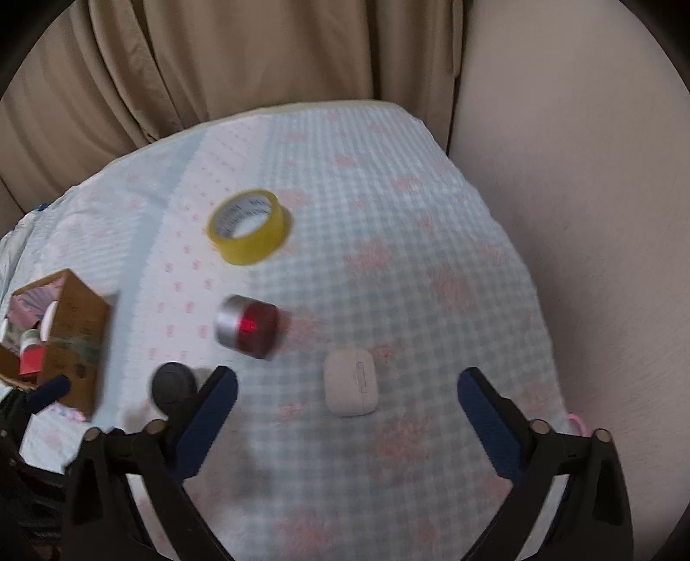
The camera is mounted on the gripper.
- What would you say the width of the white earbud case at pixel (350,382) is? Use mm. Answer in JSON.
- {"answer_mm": 45}
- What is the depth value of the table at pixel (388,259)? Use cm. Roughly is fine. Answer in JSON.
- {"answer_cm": 28}
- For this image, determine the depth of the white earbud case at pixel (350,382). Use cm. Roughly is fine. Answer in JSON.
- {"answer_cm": 21}
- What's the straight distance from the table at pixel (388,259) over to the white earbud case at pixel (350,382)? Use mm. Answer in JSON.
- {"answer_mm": 138}
